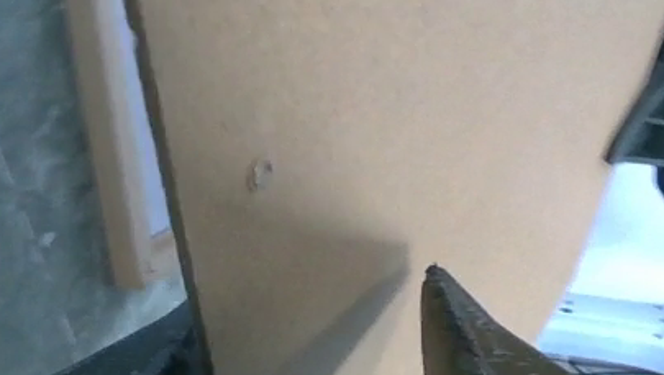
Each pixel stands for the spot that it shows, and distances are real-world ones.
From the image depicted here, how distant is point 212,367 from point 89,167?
0.321 meters

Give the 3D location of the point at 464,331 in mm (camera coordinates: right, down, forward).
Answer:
(19, 21, 101)

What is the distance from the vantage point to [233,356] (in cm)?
11.1

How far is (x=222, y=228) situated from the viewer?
0.098 meters

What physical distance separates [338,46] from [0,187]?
0.286 m

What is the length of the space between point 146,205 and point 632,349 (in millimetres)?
472

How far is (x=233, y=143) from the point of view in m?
0.095

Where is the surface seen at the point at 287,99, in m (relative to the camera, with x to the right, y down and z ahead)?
(-0.006, -0.013, 0.103)

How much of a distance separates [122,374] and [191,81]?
0.120 ft

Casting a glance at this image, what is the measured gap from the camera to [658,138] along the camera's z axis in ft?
1.277

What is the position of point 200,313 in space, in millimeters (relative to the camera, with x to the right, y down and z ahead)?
(-19, 18, 102)

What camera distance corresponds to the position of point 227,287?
10.3 cm

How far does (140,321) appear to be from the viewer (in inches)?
17.36

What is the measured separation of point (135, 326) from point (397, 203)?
33.1 centimetres

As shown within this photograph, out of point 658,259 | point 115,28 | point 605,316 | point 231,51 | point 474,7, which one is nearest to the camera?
point 231,51

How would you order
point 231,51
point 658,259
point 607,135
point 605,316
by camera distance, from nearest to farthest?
1. point 231,51
2. point 607,135
3. point 605,316
4. point 658,259

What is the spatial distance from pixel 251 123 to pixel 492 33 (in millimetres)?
84

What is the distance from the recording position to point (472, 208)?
0.187 metres

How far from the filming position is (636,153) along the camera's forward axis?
379 mm

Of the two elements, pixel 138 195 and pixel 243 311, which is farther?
pixel 138 195

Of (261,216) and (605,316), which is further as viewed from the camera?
(605,316)

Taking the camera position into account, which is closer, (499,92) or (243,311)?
(243,311)

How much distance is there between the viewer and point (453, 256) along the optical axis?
0.605 feet
